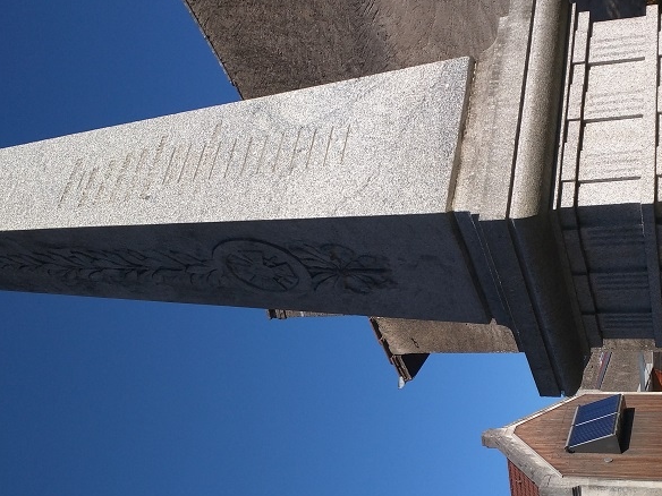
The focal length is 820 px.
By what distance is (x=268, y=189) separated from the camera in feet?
17.3

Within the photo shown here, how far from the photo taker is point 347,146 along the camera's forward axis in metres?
5.15

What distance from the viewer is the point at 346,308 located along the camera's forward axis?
5.71 meters

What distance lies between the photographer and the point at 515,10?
5096 mm

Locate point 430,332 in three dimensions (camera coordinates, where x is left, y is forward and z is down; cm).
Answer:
(-181, 1492, 154)

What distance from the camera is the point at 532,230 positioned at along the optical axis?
432 cm

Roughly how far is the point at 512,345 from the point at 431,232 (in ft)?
33.6

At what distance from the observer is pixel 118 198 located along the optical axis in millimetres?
5983

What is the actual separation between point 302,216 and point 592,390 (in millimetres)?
15727

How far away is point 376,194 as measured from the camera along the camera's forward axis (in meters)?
4.85

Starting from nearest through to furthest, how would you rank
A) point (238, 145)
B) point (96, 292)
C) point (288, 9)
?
1. point (238, 145)
2. point (96, 292)
3. point (288, 9)

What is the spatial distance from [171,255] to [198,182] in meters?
0.61

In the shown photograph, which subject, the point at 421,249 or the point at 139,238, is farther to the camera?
the point at 139,238

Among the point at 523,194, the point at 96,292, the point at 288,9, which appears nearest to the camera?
the point at 523,194

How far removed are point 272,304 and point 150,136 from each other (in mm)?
1481

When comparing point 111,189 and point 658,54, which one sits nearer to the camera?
point 658,54

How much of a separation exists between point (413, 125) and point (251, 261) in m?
1.45

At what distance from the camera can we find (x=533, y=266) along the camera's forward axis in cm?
445

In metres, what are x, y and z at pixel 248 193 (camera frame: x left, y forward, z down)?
(0.51, 5.35, -0.35)

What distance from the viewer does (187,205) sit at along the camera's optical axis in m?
5.57

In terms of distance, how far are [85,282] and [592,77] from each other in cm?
412

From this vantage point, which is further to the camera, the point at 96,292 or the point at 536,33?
the point at 96,292

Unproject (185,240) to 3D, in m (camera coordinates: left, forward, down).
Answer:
(0.97, 5.69, -0.05)
